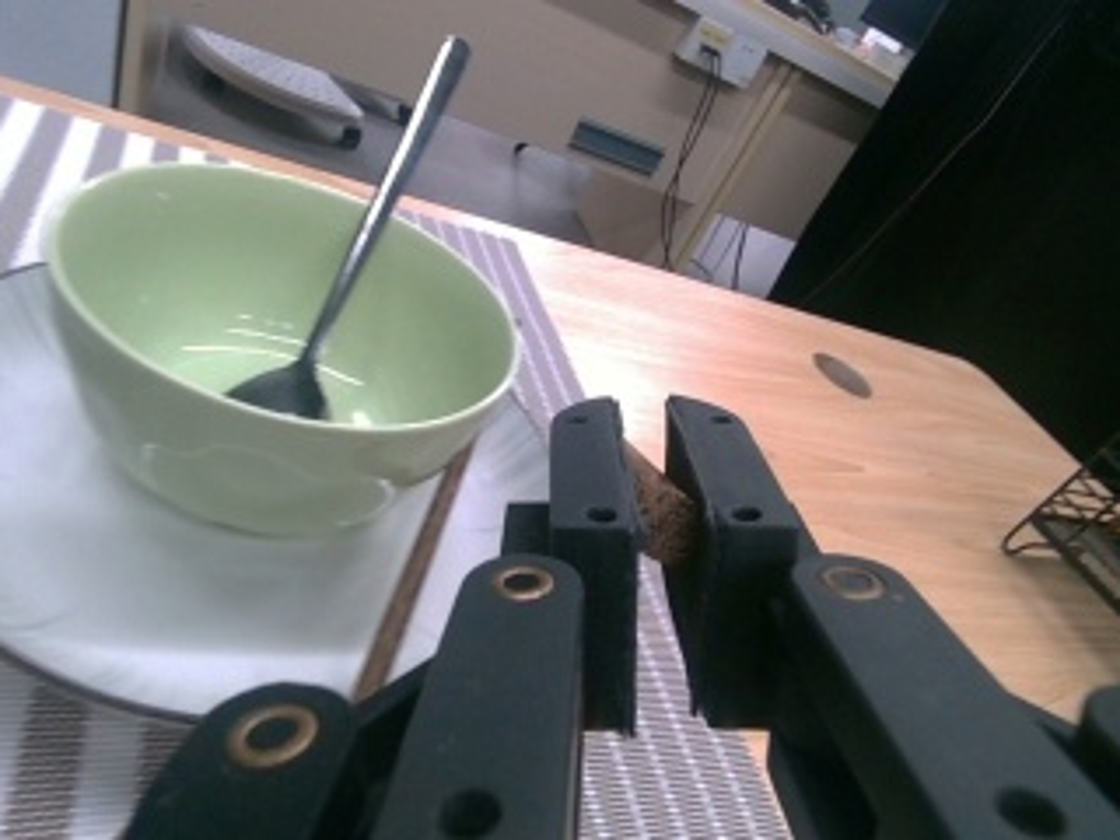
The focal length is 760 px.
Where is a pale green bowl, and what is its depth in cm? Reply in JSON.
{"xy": [194, 246], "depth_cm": 22.9}
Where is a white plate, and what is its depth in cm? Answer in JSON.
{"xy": [169, 610], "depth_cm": 18.8}
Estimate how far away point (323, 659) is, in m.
0.20
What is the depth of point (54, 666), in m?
0.16
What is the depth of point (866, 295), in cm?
158.6
